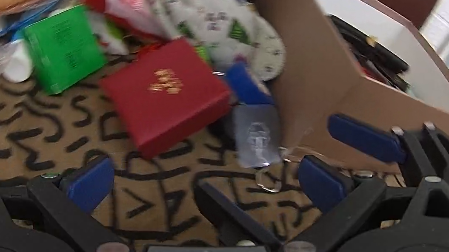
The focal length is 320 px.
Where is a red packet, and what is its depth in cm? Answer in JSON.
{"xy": [168, 94], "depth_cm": 23.7}
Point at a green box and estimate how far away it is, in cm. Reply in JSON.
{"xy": [64, 49], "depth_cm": 24.4}
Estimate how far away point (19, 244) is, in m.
0.06
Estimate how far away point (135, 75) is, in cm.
24.7
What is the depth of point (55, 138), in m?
0.22
